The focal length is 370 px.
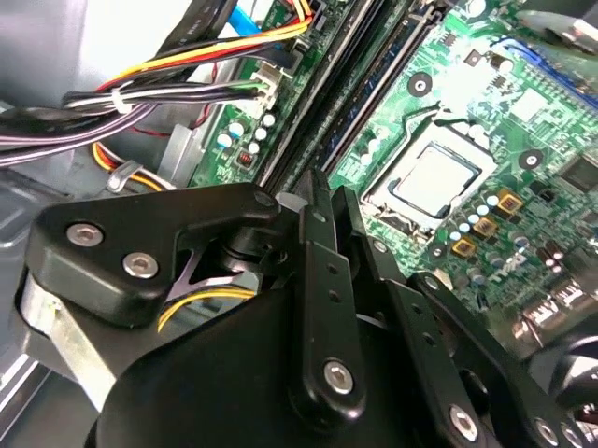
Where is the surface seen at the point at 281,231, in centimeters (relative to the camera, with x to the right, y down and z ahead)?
(-0.5, 0.3, 11.4)

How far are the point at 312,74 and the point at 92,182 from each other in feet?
0.417

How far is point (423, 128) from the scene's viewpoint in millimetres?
191

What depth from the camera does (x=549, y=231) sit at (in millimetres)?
221

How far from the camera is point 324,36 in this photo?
17.2 cm

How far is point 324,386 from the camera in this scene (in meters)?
0.061

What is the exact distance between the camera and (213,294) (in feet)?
0.731

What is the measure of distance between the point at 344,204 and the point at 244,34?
7.7 centimetres

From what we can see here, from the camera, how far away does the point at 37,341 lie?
0.266ft

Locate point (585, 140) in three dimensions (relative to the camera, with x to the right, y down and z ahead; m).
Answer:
(0.149, -0.042, 0.189)

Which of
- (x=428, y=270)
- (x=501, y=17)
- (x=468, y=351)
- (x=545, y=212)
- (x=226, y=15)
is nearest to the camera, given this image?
(x=468, y=351)

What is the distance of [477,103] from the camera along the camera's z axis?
184mm

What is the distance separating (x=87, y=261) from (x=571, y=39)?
0.153m

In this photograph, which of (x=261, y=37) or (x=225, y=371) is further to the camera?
(x=261, y=37)

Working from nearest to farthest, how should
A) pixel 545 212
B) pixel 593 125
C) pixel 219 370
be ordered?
1. pixel 219 370
2. pixel 593 125
3. pixel 545 212

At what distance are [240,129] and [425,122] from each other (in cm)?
9.6

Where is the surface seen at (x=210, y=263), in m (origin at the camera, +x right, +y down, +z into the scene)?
(-0.026, 0.013, 0.110)

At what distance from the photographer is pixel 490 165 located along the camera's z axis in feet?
0.645

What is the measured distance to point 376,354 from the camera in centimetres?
8.4

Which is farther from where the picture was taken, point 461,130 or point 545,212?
point 545,212

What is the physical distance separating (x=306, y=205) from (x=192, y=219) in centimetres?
4.6

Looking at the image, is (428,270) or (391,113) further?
(428,270)

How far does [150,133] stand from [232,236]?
14.4 cm
